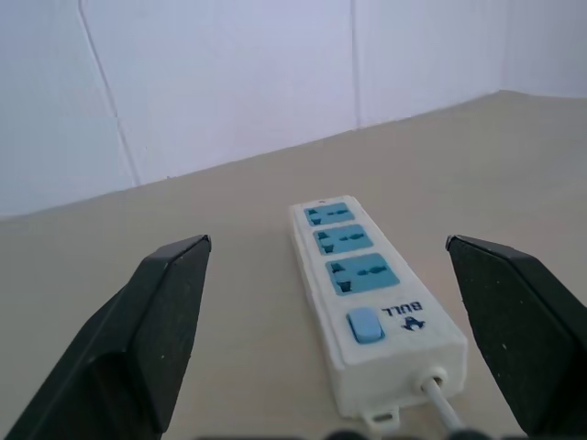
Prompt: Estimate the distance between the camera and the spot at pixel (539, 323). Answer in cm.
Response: Around 6.5 cm.

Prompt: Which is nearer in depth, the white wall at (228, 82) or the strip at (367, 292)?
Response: The strip.

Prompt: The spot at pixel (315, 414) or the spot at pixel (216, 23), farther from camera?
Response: The spot at pixel (216, 23).

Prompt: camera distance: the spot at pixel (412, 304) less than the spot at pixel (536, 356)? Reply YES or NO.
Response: NO.

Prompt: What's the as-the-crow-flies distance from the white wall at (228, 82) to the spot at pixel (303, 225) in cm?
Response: Around 33.1 cm.

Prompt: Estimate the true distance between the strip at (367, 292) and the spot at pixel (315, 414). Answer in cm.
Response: Around 6.3 cm.

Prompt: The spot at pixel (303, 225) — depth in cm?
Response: Around 25.9 cm.

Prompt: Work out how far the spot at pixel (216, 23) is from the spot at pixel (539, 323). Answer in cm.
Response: Around 51.1 cm.

